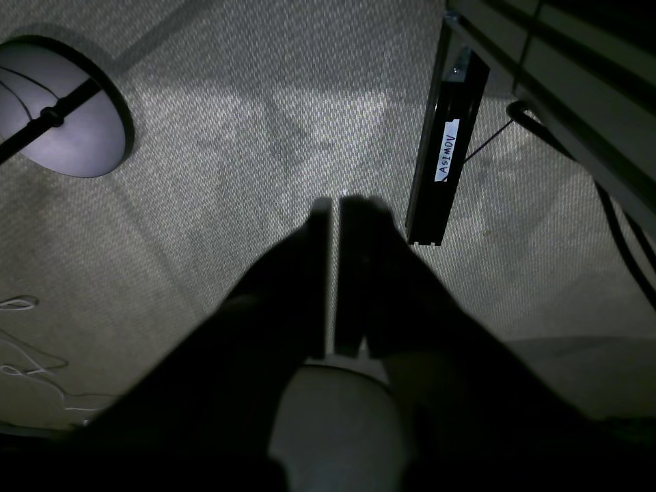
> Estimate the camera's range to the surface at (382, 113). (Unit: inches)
about 22.2 in
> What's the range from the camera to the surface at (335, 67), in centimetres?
about 52.7 cm
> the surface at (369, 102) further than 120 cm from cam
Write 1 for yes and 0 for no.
0
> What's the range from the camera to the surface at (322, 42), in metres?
about 0.508 m
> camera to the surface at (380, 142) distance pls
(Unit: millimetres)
about 594 mm
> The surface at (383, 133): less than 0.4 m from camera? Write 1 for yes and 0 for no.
0
